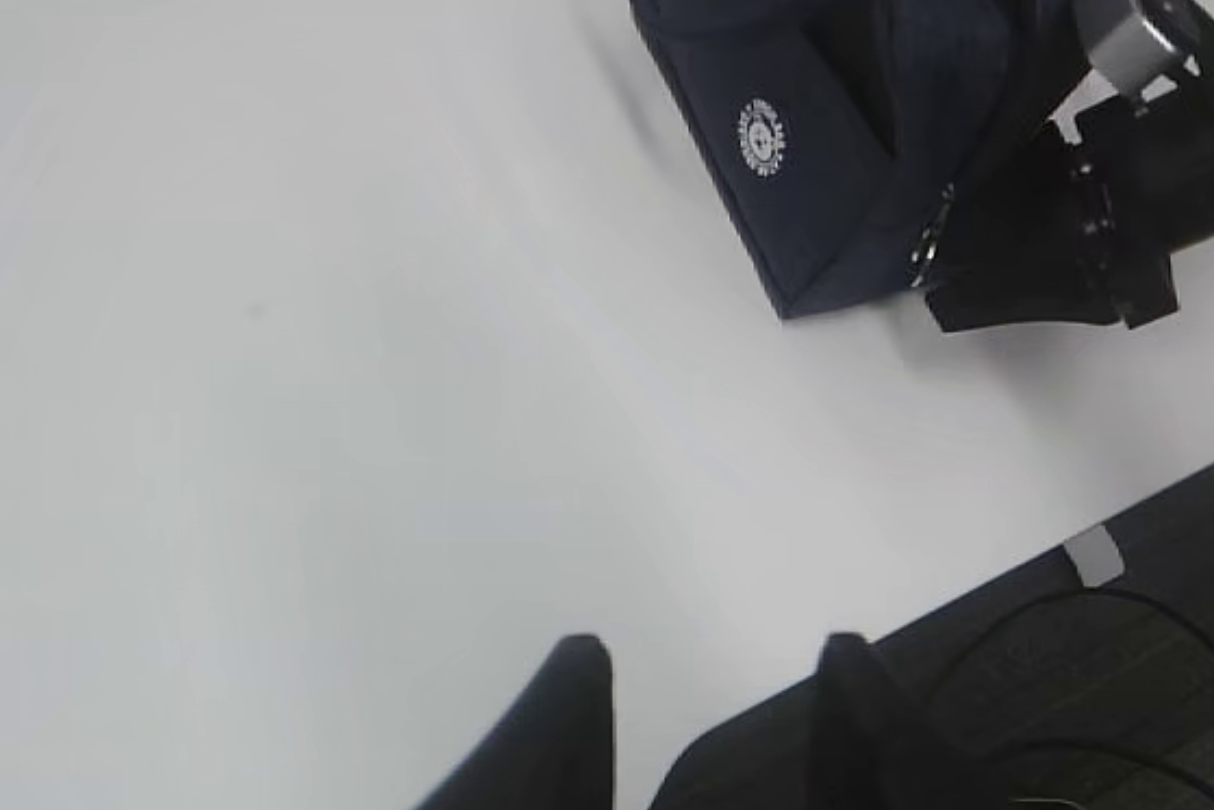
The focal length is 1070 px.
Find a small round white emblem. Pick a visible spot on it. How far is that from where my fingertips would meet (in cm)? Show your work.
Where the fingertips would meet: pixel (719, 744), depth ≈ 12.0 cm
Small round white emblem: pixel (761, 133), depth ≈ 50.0 cm
Forward = object depth − fingertip depth = 50.0 − 12.0 = 38.0 cm
Right of the fingertips ≈ 2.8 cm
Down from the fingertips ≈ -17.3 cm
Total distance = √(forward² + right² + down²) = √(38.0² + 2.8² + (-17.3)²) = 41.8 cm
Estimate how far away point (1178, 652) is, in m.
1.266
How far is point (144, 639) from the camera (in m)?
0.458
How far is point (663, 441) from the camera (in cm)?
51.8
